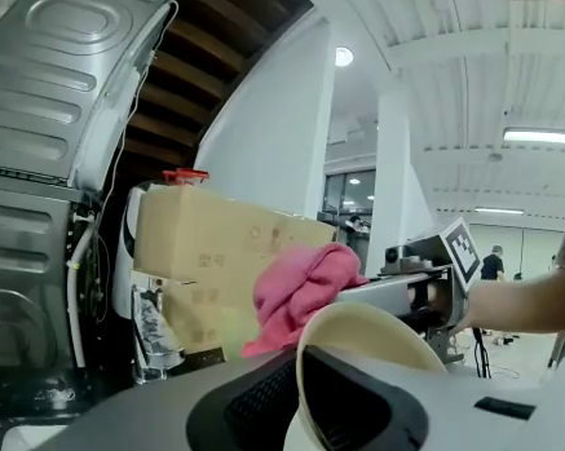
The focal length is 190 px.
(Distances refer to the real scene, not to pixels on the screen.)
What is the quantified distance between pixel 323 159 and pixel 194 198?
0.770m

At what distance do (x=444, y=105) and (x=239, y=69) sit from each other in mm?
2163

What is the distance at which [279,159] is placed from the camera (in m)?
1.061

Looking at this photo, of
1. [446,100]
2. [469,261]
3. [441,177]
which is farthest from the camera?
[441,177]

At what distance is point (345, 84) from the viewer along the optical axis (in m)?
2.234

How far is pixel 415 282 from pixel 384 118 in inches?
75.91

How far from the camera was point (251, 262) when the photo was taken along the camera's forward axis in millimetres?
441

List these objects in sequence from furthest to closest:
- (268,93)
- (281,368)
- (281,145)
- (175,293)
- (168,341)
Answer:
1. (268,93)
2. (281,145)
3. (175,293)
4. (168,341)
5. (281,368)

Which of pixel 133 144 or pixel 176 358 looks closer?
pixel 176 358

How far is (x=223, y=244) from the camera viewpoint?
38.8 centimetres

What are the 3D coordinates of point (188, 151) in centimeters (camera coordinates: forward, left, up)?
(185.5, 95.0, 74.8)

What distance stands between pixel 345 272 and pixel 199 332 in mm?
363

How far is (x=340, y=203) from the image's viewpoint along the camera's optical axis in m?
4.811

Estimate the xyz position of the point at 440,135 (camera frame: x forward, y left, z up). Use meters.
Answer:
(2.122, -2.149, 1.336)

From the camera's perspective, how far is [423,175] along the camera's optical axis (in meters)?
3.083

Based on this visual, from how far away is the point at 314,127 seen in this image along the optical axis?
3.033ft

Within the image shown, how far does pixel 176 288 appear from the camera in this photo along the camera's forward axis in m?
0.328

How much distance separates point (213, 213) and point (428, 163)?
3724 mm

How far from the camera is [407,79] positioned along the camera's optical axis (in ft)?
4.953

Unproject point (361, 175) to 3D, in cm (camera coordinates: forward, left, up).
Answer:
(461.3, -195.0, 130.1)

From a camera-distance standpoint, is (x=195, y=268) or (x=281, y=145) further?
(x=281, y=145)

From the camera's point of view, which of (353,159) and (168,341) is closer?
(168,341)

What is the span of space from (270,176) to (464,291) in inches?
40.99
